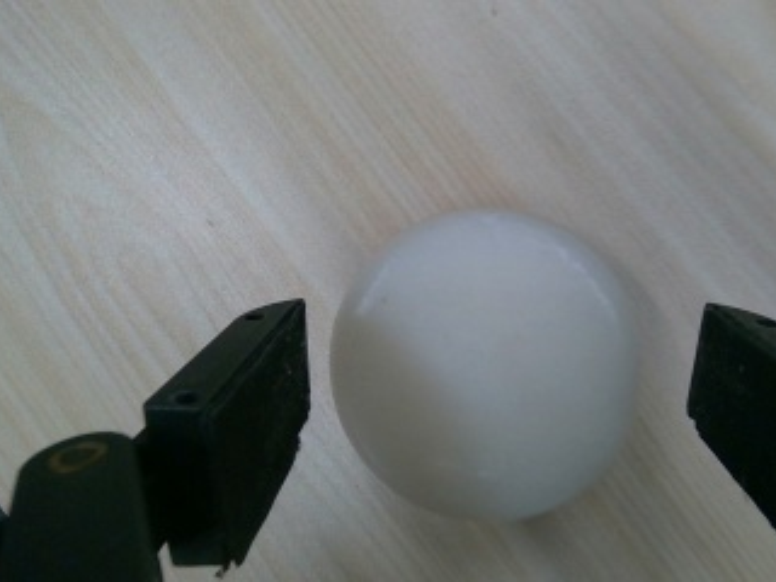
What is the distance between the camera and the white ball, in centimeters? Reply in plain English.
That's 10.5 cm.
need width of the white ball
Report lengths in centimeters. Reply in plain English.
Just about 6.1 cm.
